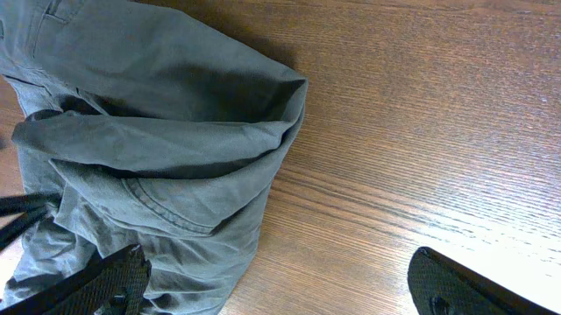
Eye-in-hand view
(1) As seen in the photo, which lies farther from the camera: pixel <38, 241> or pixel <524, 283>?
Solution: pixel <38, 241>
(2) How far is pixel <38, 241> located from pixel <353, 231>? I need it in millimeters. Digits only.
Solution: 315
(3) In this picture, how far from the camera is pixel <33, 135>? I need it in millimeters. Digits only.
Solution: 194
